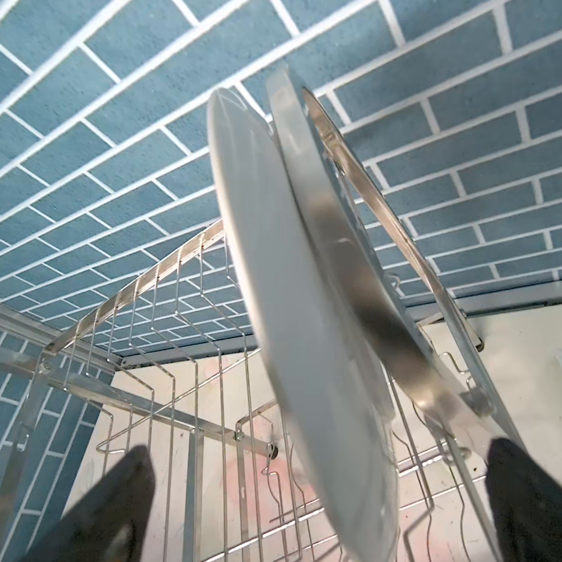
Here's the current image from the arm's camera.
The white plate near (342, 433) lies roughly 11 millimetres from the fingertips.
